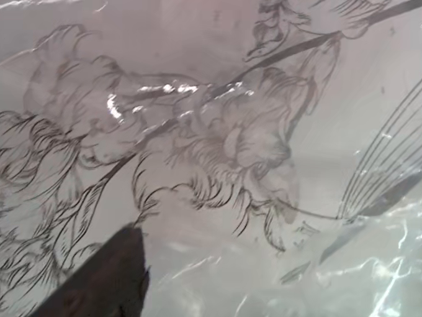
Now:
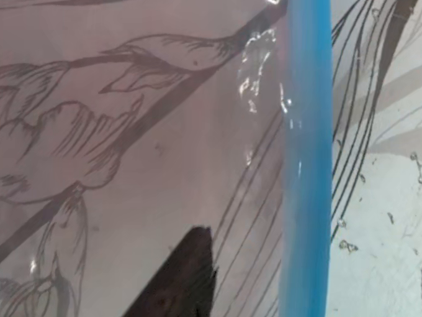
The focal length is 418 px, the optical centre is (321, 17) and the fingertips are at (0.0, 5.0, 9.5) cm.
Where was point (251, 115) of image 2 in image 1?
out of view
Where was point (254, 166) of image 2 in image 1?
out of view
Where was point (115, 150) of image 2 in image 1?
[366, 21]
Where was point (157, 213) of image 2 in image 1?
[380, 65]
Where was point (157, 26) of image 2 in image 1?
out of view
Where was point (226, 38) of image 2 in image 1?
out of view
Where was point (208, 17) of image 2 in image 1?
out of view
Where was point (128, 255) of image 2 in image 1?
[356, 84]
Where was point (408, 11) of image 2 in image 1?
out of view
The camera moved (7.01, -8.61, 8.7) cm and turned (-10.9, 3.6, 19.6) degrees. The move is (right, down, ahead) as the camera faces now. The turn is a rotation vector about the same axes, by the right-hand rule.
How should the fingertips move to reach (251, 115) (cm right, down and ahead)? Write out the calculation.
Match in image 1: out of view, so can't triangulate
Depth ≈ 13.6 cm
Right of the camera ≈ -2.3 cm
Down from the camera ≈ 3.0 cm
From the fingertips = (right, down, depth) − fingertips = (-2.3, 3.0, 13.6) − (0.0, 5.0, 9.5) = (-2.3, -2.0, 4.1) cm
Between the fingers? no
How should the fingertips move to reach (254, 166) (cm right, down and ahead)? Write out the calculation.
Match in image 1: out of view, so can't triangulate
Depth ≈ 13.6 cm
Right of the camera ≈ -2.2 cm
Down from the camera ≈ 4.5 cm
From the fingertips = (right, down, depth) − fingertips = (-2.2, 4.5, 13.6) − (0.0, 5.0, 9.5) = (-2.2, -0.5, 4.1) cm
Between the fingers? no
